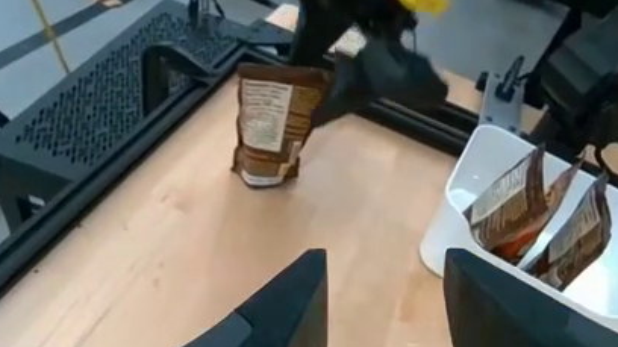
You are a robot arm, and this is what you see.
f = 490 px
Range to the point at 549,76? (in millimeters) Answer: 485
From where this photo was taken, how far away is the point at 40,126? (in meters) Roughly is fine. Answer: 0.81
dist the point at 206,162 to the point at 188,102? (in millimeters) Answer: 72
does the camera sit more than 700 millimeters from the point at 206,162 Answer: no
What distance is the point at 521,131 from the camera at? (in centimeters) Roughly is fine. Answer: 59
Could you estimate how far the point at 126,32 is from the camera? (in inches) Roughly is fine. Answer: 41
